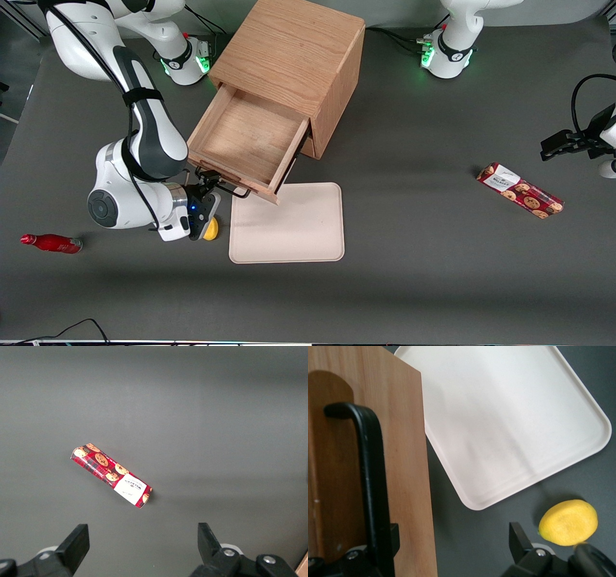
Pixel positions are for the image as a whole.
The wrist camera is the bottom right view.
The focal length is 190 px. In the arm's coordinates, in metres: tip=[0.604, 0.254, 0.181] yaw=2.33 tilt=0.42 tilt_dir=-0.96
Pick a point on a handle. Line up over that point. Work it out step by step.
Handle: at (370, 481)
Going straight down, the gripper lands at: (504, 483)
Offset right in the image ≈ -0.020 m
Offset up in the image ≈ 0.046 m
Image right, in the arm's axes = (cos(yaw), sin(yaw)) = (cos(2.33), sin(2.33)) = (-0.688, 0.725)
Image up, in the arm's axes = (-sin(yaw), cos(yaw)) = (-0.725, -0.688)
Move = offset right × image right + offset up × image up = -0.020 × (-0.688, 0.725) + 0.046 × (-0.725, -0.688) = (-0.020, -0.046) m
New position = tip + move = (0.604, 0.254) + (-0.020, -0.046) = (0.584, 0.208) m
Length of the move = √((-0.020)² + (-0.046)²) = 0.050 m
Lined up already (within 0.02 m)? 0.050 ≥ 0.02, so no
